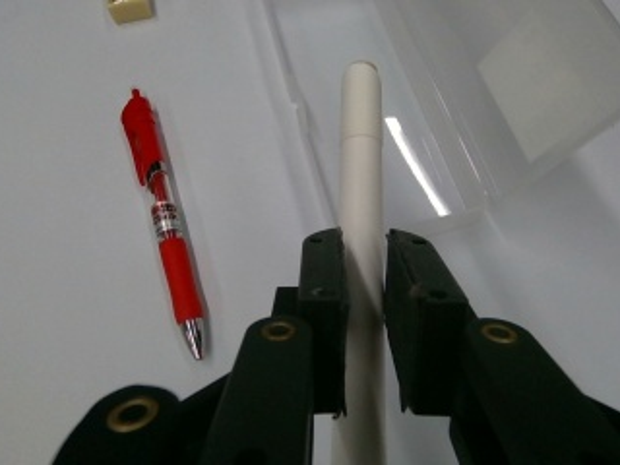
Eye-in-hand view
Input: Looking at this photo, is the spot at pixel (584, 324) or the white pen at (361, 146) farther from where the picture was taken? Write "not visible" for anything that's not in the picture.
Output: spot at pixel (584, 324)
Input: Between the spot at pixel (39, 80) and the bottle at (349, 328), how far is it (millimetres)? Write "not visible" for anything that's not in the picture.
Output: not visible
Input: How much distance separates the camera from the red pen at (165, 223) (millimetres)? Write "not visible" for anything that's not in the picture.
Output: 192
